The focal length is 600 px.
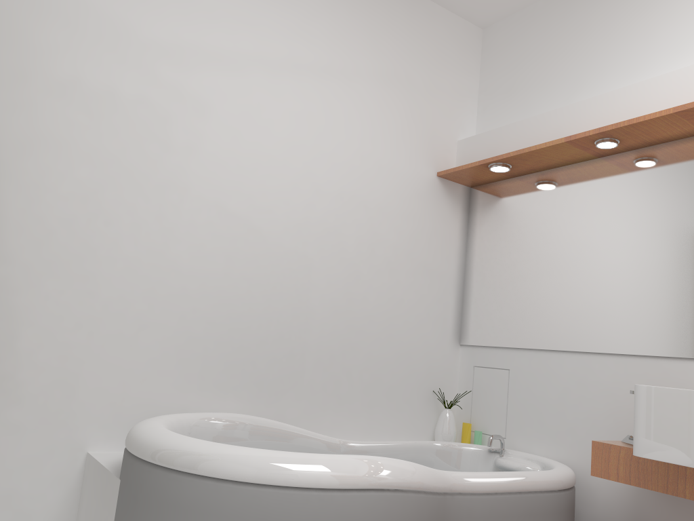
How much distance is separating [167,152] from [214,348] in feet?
2.67

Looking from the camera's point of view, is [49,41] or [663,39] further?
[663,39]

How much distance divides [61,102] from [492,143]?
80.3 inches

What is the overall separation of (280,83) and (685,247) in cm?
184

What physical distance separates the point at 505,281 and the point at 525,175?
554mm

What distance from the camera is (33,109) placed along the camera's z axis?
2.14 metres

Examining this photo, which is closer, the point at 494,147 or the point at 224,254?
the point at 224,254

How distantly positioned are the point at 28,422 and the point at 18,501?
26 cm

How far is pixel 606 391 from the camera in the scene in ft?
8.34

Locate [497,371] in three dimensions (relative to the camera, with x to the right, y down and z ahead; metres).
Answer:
(0.76, 0.56, 3.04)

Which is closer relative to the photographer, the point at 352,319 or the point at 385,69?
the point at 352,319

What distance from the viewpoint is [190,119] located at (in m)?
2.48

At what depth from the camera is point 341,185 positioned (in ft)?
9.49

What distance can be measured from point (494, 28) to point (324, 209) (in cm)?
160

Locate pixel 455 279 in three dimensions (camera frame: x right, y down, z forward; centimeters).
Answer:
(59, 10, 329)

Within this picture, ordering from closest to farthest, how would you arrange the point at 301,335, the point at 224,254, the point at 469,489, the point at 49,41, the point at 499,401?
the point at 469,489
the point at 49,41
the point at 224,254
the point at 301,335
the point at 499,401

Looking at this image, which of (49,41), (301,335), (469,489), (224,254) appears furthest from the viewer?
(301,335)

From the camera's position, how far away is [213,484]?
1.53 m

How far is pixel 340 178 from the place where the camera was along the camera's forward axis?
2.89 meters

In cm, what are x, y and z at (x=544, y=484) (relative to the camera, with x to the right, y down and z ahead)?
(72, 82, 219)

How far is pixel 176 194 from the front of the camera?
2420mm

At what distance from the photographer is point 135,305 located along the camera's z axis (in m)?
2.30

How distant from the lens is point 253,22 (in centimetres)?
268
